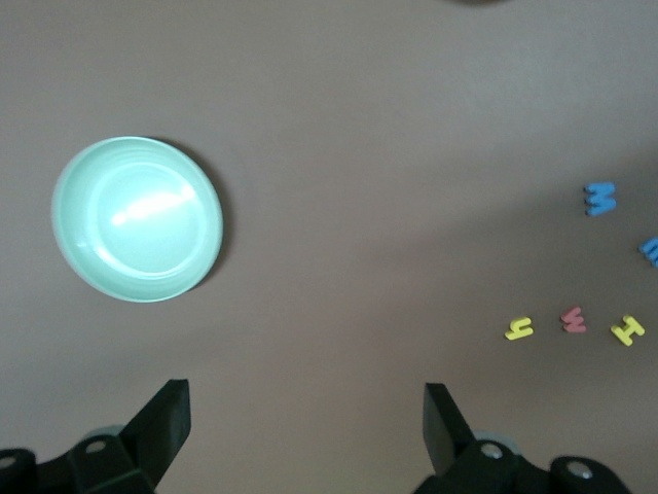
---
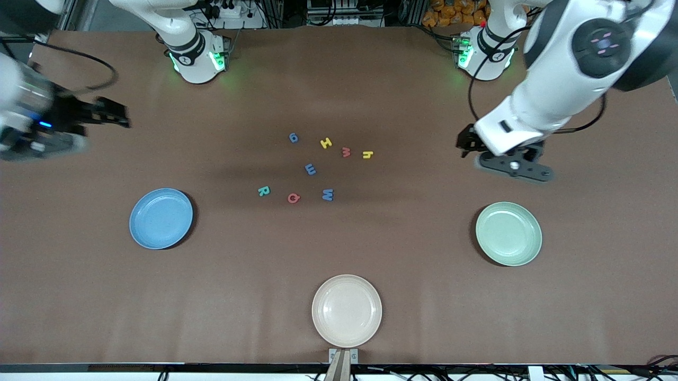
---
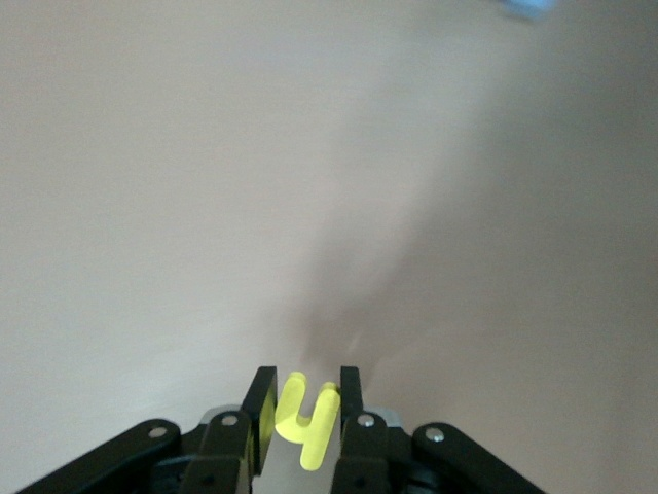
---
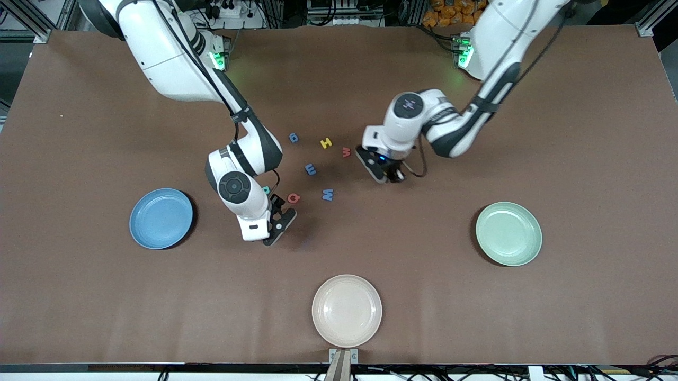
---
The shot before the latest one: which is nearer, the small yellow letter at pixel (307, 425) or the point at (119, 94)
The closer one is the small yellow letter at pixel (307, 425).
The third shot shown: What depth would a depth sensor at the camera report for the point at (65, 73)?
Depth: 18.7 centimetres.
